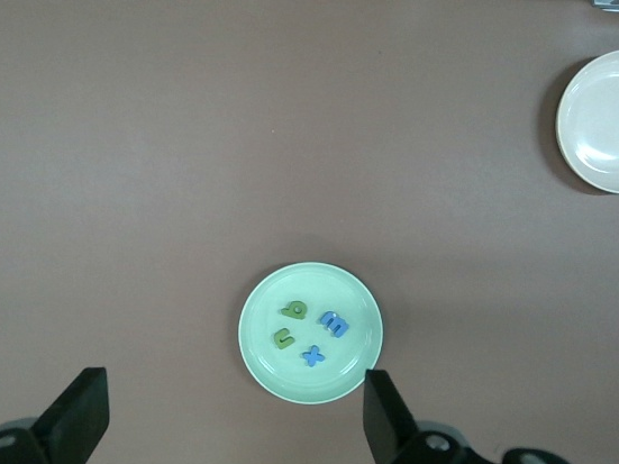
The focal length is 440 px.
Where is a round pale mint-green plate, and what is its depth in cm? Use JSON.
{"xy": [322, 287], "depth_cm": 62.3}
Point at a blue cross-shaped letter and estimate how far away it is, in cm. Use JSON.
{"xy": [312, 356], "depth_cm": 62.1}
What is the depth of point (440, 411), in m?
0.64
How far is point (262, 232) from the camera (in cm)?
62.7
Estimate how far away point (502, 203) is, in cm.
63.0
